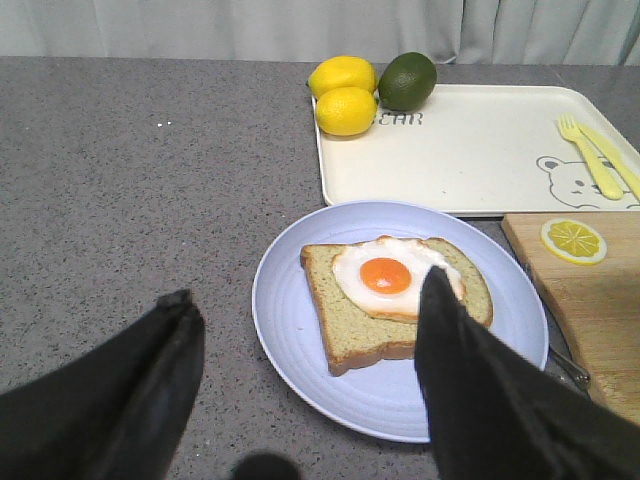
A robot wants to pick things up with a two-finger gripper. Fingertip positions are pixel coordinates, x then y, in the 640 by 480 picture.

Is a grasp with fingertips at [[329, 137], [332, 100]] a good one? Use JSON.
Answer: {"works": true}

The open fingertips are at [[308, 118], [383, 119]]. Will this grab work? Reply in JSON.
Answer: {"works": true}

